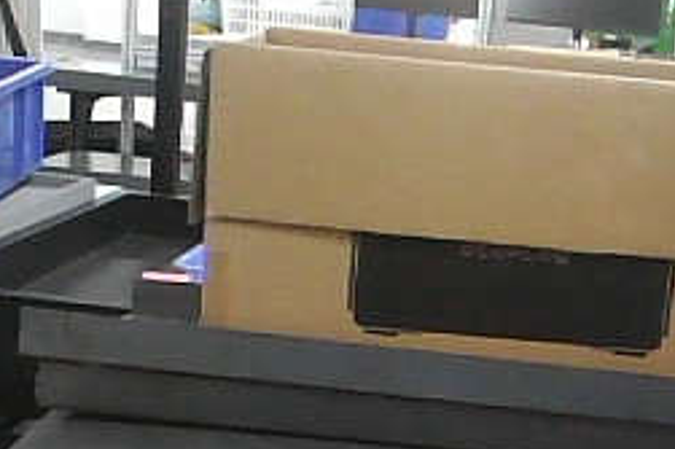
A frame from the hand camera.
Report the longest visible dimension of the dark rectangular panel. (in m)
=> about 0.245 m
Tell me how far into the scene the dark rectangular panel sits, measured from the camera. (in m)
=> about 1.019 m
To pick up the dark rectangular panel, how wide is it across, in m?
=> about 0.074 m
